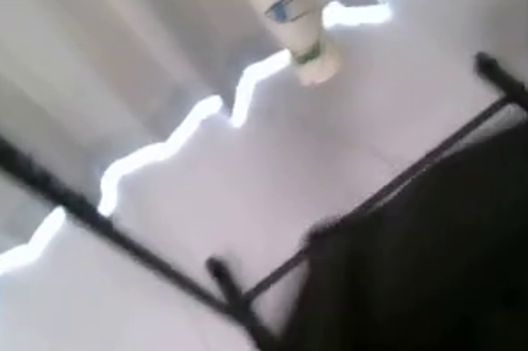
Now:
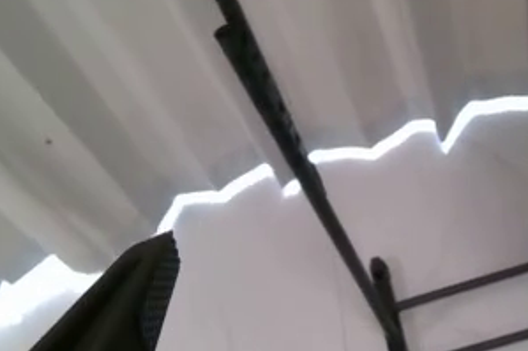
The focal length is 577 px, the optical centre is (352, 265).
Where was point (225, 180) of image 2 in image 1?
[30, 230]
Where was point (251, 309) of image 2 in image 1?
out of view
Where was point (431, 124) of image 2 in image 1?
[218, 100]
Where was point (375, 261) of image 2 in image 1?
[210, 262]
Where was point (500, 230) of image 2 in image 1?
[318, 186]
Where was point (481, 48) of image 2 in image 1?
[236, 15]
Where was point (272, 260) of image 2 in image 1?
[108, 295]
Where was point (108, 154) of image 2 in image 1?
out of view
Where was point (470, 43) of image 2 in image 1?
[223, 12]
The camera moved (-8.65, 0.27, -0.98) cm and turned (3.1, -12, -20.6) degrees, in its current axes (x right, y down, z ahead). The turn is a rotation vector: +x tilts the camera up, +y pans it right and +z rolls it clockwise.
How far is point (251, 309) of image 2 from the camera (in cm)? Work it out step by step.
Match in image 1: out of view, so can't triangulate
Depth ≈ 132.6 cm
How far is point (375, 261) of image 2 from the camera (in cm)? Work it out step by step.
Match in image 1: (210, 262)
Lens distortion: small
With the camera's turn undone = (210, 262) rotated by (-3.1, 12, 20.6) degrees = (335, 265)
Parallax in x = 335 - 375 = -40 px
Pixels from centre = 335 - 352 = -17 px
Depth = (focal length × move right - pixels from centre × move ahead) / parallax = (577 × (-8.65) - (-17) × (-0.98)) / (-40) = (-4991.05 - 16.66) / (-40) = -5007.71 / (-40) = 125.2 cm
